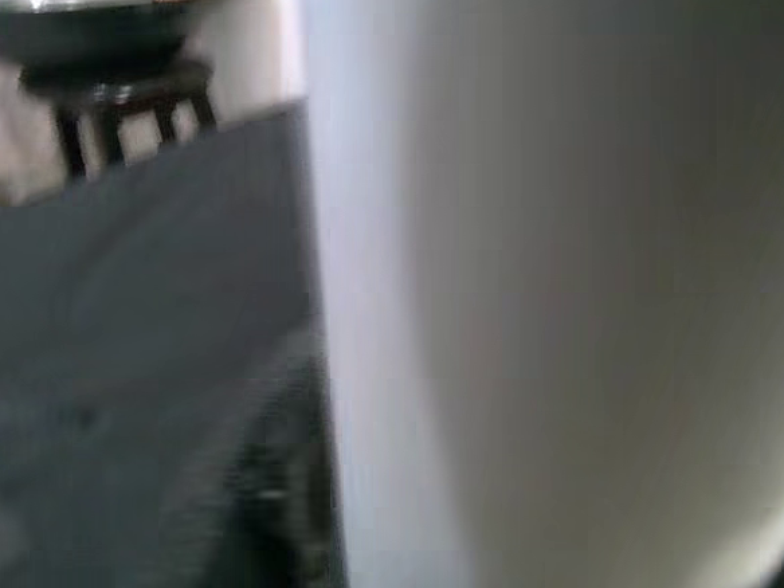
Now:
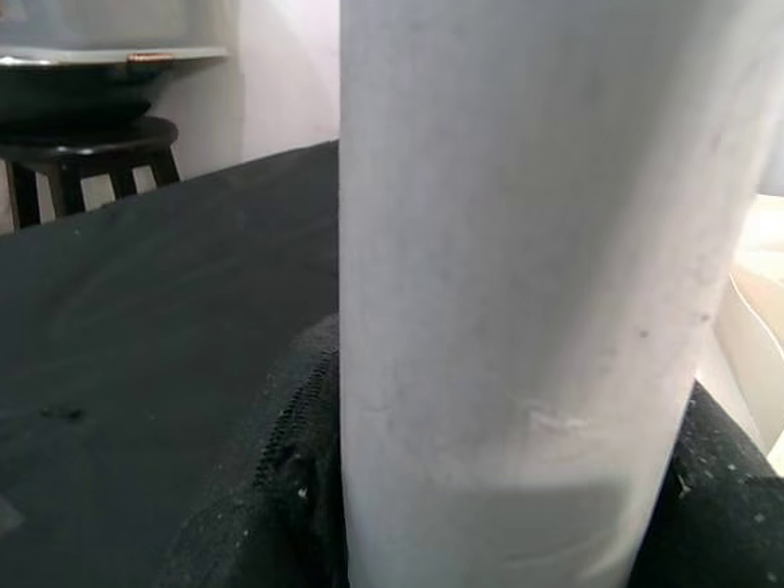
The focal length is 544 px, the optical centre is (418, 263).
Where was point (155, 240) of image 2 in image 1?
[189, 194]
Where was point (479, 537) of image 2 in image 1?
out of view
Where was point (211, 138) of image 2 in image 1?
[250, 74]
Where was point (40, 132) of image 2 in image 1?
[79, 73]
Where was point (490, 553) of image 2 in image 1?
out of view
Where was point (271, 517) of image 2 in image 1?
on the gripper
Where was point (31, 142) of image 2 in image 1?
[71, 85]
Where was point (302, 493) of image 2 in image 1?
moved
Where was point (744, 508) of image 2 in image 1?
out of view
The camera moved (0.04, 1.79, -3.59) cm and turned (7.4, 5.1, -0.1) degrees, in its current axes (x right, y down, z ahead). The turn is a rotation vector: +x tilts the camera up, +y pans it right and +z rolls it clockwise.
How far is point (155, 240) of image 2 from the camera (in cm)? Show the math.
Same point in image 1: (189, 194)
Lens distortion: small
Corrected for the turn = (189, 194) rotated by (-7.4, -5.1, 0.1) degrees = (132, 263)
Disparity in x = 132 - 155 = -23 px
Pixels from centre = 132 - 418 = -286 px
Depth = (focal length × move right - pixels from centre × move ahead) / disparity = (544 × 0.04 - (-286) × (-3.59)) / (-23) = (21.76 - 1026.74) / (-23) = -1004.98 / (-23) = 43.7 cm
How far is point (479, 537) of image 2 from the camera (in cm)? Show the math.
Same point in image 1: out of view, so can't triangulate
Depth ≈ 5.5 cm
